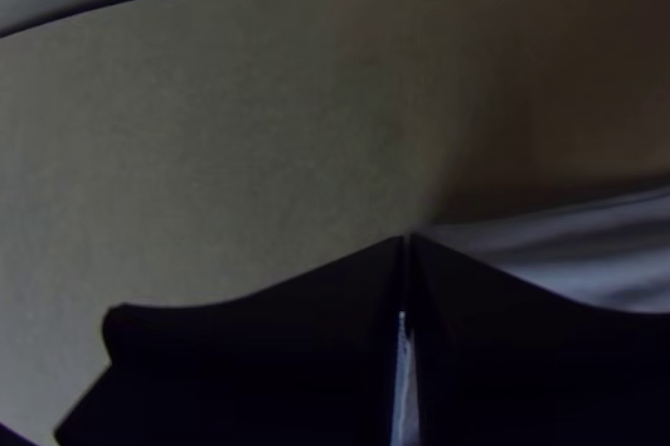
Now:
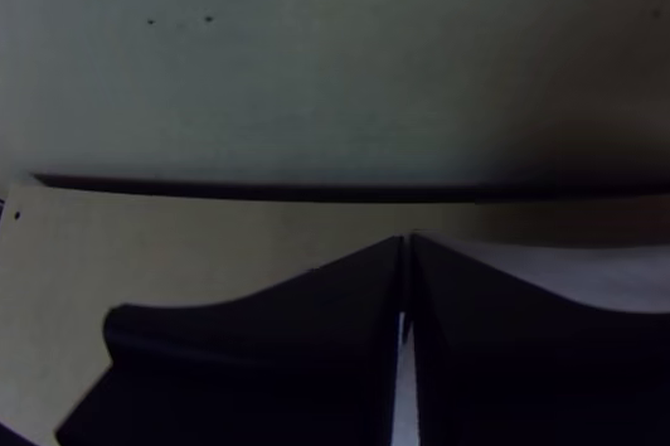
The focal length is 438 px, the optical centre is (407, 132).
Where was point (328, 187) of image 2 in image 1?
out of view
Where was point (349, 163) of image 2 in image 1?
out of view
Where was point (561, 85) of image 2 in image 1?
out of view
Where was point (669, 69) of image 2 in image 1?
out of view
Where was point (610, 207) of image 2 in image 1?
out of view
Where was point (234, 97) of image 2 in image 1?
out of view
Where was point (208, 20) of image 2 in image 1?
out of view
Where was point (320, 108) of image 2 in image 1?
out of view
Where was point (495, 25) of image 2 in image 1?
out of view
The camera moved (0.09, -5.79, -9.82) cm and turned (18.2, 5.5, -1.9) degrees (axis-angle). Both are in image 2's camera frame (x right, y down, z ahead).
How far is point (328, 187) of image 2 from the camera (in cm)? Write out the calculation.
In image 1: out of view, so can't triangulate
Estimated depth ~ 28.6 cm
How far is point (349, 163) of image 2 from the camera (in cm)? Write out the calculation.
In image 1: out of view, so can't triangulate
Estimated depth ~ 26.1 cm
